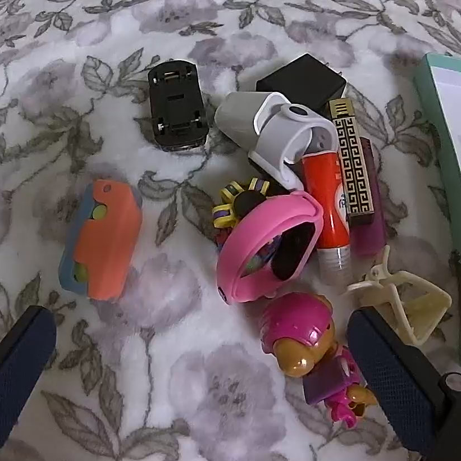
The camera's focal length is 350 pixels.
I'd like to know the width of the black car at (176, 113). Measure in mm. A rough figure will do. Number only.
34

What's the overall length of the orange car at (103, 240) (mm)? A rough figure will do. Number only.
68

Between the red tube and the floral blanket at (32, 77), which is further from where the shot was taken?
floral blanket

